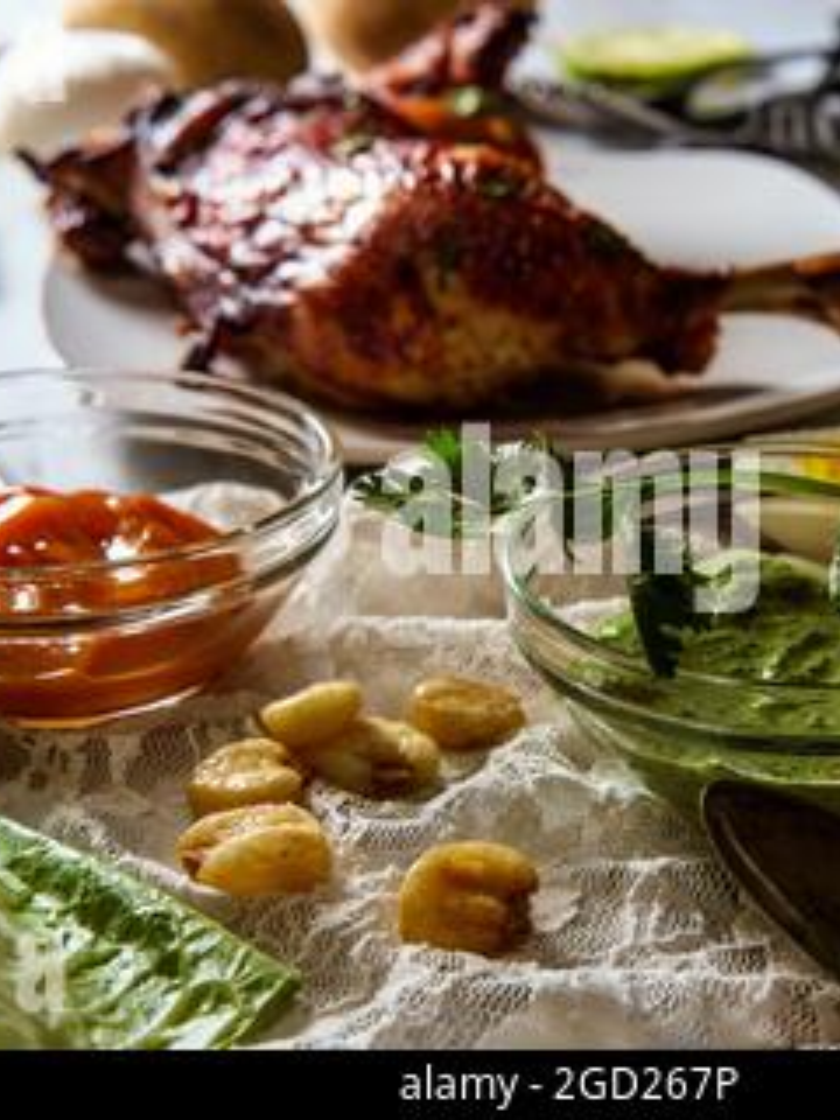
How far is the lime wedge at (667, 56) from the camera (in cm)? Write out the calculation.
Edges: (558, 59), (754, 51)
Actual size ≈ 6.4 cm
Apparent size = √((754 - 558)² + (59 - 51)²) = 196 px
Focal length ≈ 2400 px
Distance from the camera = focal length × actual size / apparent size = 2400 × 6.4 / 196 = 78.4 cm
